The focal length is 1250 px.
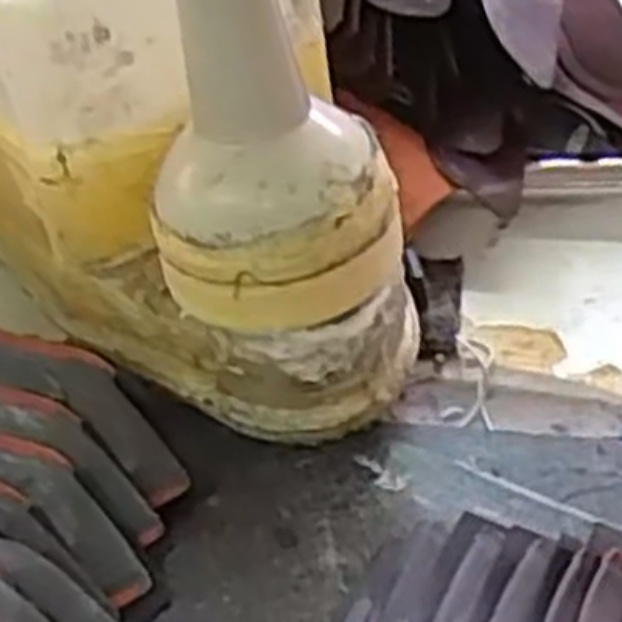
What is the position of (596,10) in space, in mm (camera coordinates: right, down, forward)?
(157, -164, 686)

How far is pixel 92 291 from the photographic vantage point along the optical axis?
20.74 inches

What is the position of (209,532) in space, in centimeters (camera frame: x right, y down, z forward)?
(-4.0, 8.7, 49.2)

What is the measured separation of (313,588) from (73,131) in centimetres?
19.5

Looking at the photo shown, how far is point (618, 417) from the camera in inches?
21.37

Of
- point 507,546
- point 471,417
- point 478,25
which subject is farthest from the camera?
point 478,25

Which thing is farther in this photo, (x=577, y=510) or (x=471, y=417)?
(x=471, y=417)

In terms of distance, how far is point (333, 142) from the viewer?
463mm

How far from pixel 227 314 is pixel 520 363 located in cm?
16.1

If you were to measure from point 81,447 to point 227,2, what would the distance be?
0.175 m

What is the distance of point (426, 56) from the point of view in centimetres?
60.7

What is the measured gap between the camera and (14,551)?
1.487 feet

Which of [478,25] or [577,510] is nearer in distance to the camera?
[577,510]

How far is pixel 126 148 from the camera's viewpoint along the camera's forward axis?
49.6 centimetres

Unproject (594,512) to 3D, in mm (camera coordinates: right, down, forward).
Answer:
(114, 81, 493)

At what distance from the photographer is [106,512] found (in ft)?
1.560

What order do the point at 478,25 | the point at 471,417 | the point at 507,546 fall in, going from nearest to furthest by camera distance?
the point at 507,546, the point at 471,417, the point at 478,25

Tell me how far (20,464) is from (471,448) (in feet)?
0.586

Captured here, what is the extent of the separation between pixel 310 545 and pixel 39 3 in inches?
8.75

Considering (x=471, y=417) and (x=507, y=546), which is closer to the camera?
(x=507, y=546)

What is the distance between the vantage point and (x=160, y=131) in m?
0.501

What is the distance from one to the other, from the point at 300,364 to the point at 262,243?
5.7 centimetres

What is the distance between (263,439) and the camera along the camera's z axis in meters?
0.515
